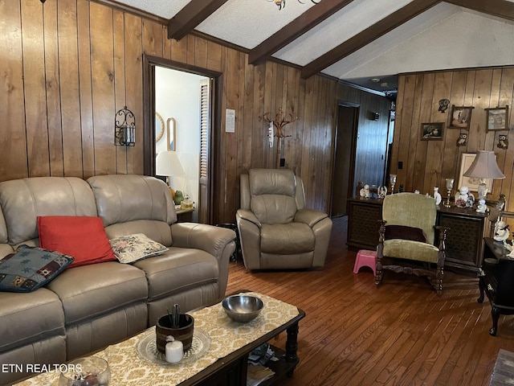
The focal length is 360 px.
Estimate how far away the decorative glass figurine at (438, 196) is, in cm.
405.9
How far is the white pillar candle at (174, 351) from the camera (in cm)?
147.9
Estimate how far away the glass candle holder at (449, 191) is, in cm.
409.4
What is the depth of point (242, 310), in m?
1.935
